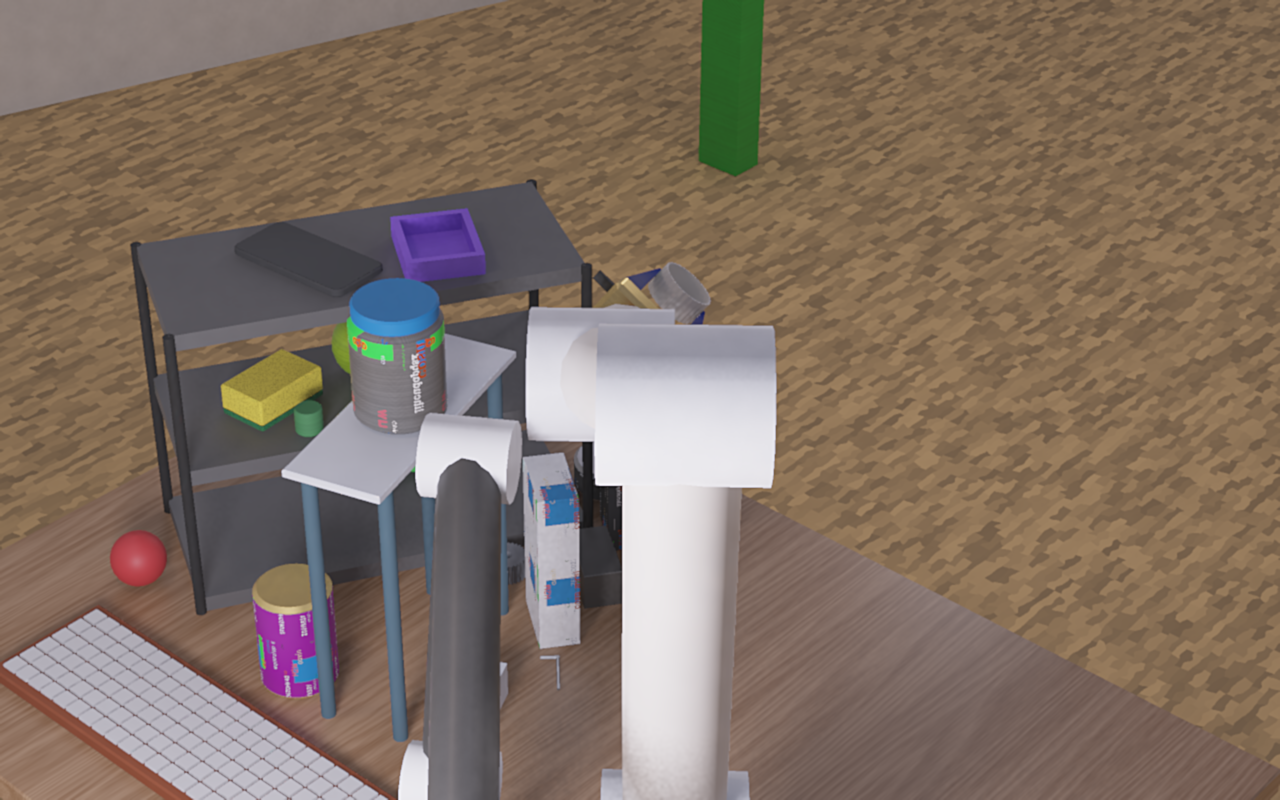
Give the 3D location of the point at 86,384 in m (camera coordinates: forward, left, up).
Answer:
(3.963, 0.929, 0.026)

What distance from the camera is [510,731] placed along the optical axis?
2.197 meters

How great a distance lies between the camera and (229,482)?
252.4 centimetres

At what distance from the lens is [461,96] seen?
487.8cm

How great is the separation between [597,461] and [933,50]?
12.156ft

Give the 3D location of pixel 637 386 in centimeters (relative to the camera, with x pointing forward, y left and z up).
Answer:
(150.7, 0.2, 0.9)

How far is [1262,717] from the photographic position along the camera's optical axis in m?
3.283

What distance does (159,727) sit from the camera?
217.2 centimetres

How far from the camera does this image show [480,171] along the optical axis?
4605 mm

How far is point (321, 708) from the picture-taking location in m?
2.206

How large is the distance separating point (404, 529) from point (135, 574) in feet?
0.903

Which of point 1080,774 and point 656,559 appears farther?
point 1080,774

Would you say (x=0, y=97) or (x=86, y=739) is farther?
(x=0, y=97)

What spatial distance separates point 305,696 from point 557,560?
0.270 meters

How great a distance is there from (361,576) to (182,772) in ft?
1.087

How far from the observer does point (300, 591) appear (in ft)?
7.191

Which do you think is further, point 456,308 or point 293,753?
point 456,308
